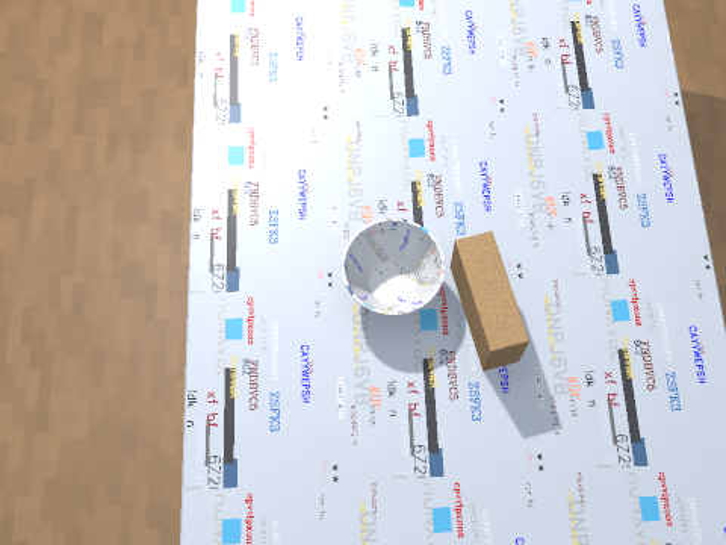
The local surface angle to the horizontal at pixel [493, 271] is 0°.
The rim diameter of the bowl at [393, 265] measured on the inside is 9.4 cm.
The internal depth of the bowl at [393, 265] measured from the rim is 4.9 cm.
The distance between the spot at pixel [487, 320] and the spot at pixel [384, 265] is 14.3 cm.
